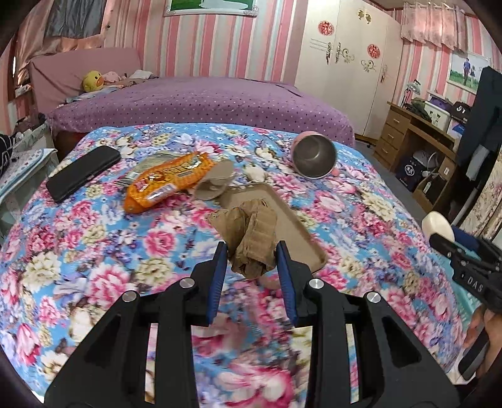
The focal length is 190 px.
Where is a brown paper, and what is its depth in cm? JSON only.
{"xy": [246, 227], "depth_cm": 12.1}
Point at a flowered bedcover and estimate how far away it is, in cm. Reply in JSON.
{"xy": [366, 235], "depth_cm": 23.2}
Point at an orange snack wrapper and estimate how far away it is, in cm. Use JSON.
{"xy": [162, 180], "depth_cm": 22.3}
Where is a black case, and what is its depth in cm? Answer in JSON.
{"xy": [100, 159], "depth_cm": 26.4}
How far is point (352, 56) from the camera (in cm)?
171.3
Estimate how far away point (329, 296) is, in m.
0.064
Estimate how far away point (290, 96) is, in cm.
118.8
